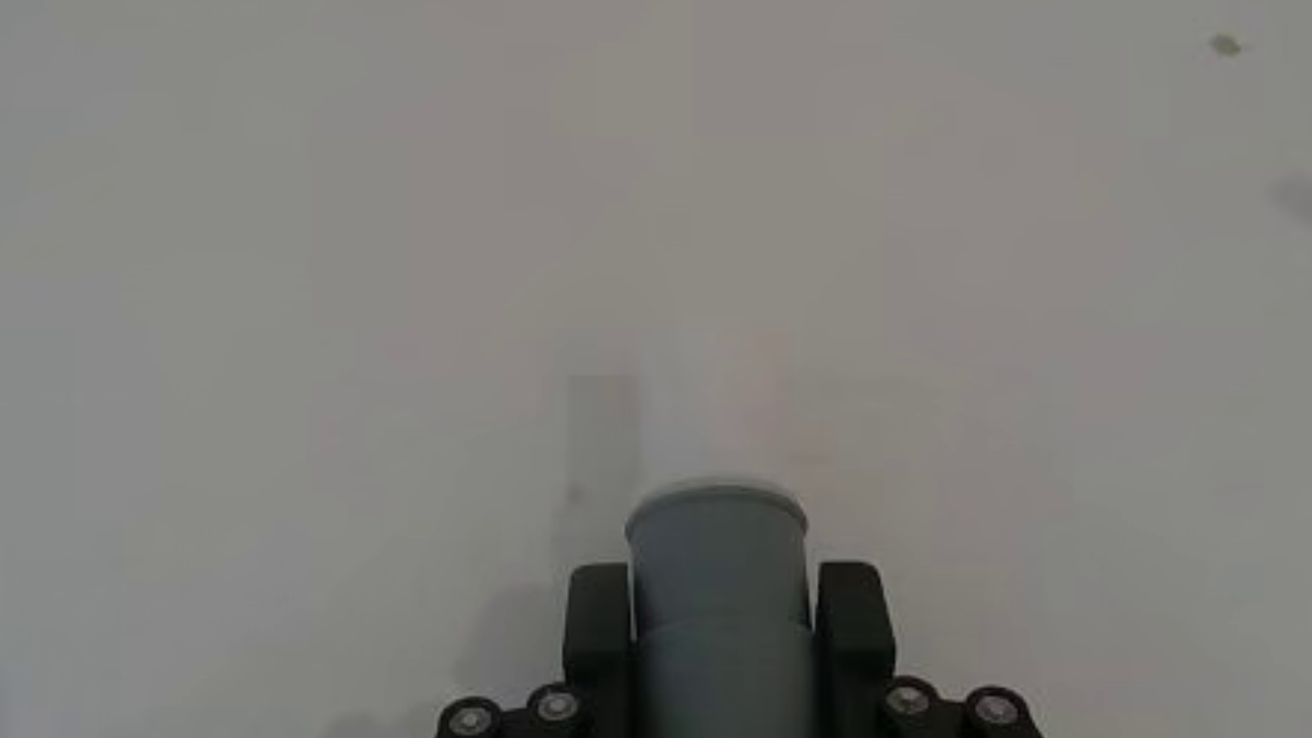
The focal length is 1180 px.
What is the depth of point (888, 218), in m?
0.216
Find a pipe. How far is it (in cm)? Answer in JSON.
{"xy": [718, 590], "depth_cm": 15.9}
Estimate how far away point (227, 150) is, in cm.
20.8
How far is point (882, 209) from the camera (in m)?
0.216
